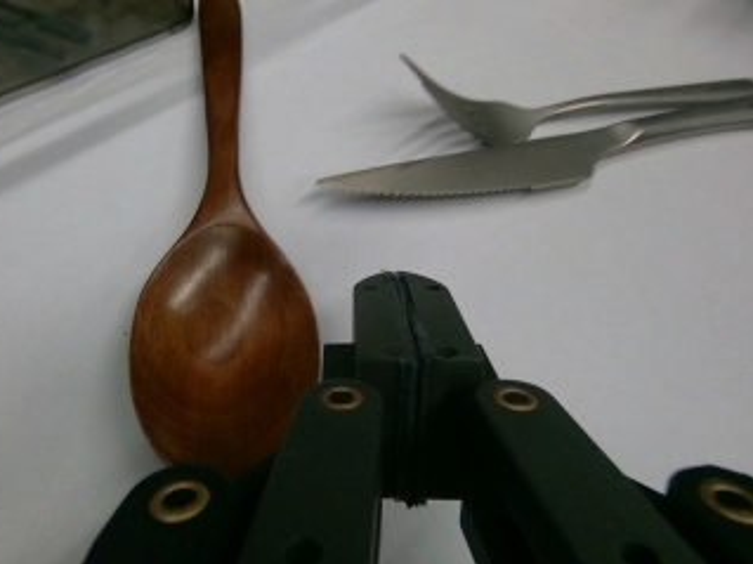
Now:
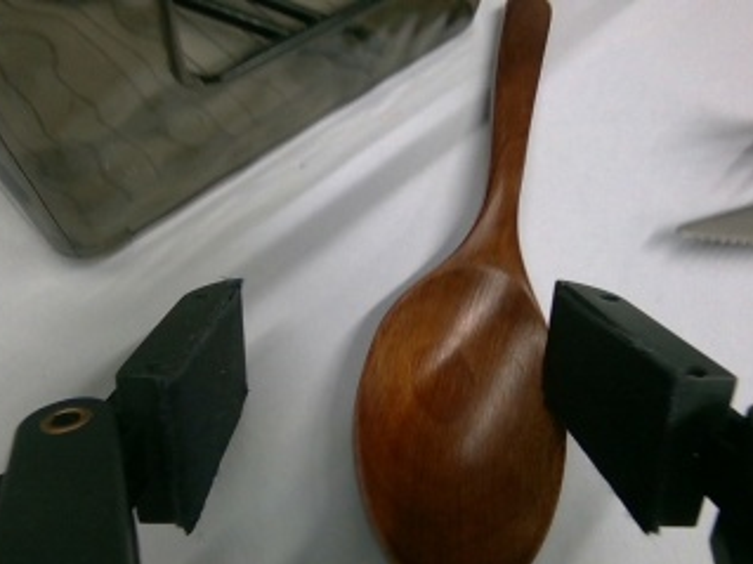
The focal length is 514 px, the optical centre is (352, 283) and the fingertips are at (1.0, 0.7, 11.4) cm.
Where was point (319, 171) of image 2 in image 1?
out of view
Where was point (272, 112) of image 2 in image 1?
out of view
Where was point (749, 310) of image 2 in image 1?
[383, 251]
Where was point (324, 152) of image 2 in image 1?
[8, 126]
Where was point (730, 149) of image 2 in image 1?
[410, 125]
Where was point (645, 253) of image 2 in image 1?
[298, 207]
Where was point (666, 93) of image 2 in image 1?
[364, 79]
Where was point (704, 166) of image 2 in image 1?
[381, 137]
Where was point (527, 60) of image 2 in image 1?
[229, 53]
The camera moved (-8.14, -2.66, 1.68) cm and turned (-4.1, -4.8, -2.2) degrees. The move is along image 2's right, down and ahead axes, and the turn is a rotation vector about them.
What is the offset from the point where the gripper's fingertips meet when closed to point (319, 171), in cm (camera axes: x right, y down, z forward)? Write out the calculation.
In image 1: out of view, so can't triangulate
Depth by eye ≈ 13.9 cm
Right of the camera = (x − centre x) × depth / focal length = (319 − 352) × 13.9 / 514 = -0.9 cm
Down from the camera = (y − centre y) × depth / focal length = (171 − 283) × 13.9 / 514 = -3.0 cm
Offset = (right, down, depth) − fingertips = (-0.9, -3.0, 13.9) − (1.0, 0.7, 11.4) = (-1.9, -3.7, 2.5) cm
Between the fingers? no
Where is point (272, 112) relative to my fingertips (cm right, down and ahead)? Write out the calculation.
In image 1: out of view, so can't triangulate
Depth by eye ≈ 12.6 cm
Right of the camera = (x − centre x) × depth / focal length = (272 − 352) × 12.6 / 514 = -2.0 cm
Down from the camera = (y − centre y) × depth / focal length = (112 − 283) × 12.6 / 514 = -4.2 cm
Offset = (right, down, depth) − fingertips = (-2.0, -4.2, 12.6) − (1.0, 0.7, 11.4) = (-3.0, -4.9, 1.2) cm
Between the fingers? no
